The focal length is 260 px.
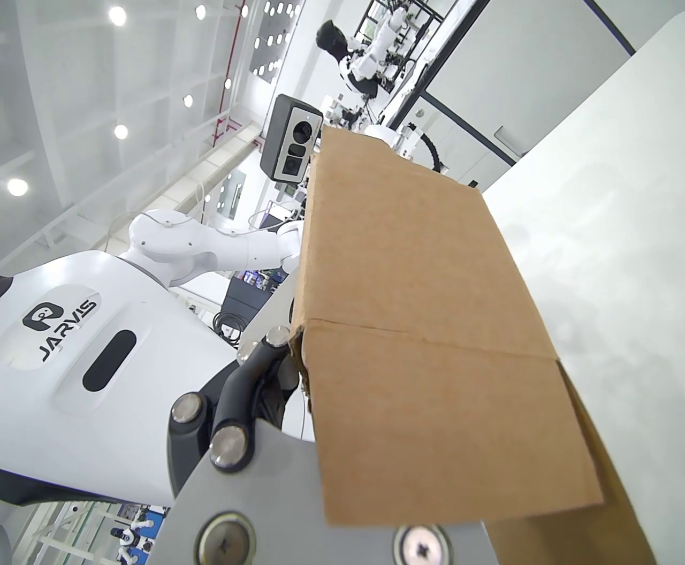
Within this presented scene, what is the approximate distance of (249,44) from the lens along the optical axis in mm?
5620

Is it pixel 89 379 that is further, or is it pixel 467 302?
pixel 89 379

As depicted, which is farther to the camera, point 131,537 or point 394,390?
point 131,537

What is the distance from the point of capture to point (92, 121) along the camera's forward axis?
3.610 metres

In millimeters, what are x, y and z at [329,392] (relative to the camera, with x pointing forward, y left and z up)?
(59, 1, -26)

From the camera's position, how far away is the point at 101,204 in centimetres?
455.1

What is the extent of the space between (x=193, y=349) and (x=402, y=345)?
349mm

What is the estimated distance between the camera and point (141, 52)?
144.99 inches

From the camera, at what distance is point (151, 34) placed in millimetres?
3655

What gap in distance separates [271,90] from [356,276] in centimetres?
780.3

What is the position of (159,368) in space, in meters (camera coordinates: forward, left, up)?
(0.301, 0.204, -0.107)

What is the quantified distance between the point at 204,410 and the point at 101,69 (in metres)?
5.390

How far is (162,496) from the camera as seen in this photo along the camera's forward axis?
0.279 metres

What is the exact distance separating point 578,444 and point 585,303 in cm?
33.5

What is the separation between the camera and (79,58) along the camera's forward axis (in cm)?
288.6

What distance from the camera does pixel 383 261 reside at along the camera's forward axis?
87 mm

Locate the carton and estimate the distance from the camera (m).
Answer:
[417, 300], 0.080 m
